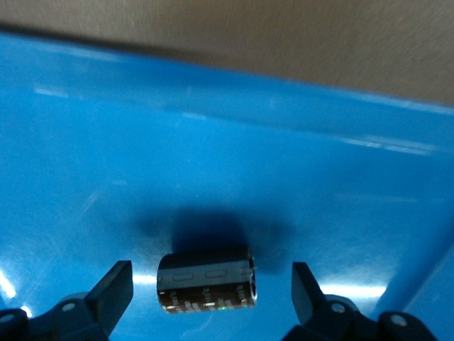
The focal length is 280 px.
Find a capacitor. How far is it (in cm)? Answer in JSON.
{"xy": [207, 279], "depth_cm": 13.4}
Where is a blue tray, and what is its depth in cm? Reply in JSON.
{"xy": [319, 177], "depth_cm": 13.0}
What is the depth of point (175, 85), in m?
0.097
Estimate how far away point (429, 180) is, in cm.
12.7
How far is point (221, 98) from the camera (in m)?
0.101
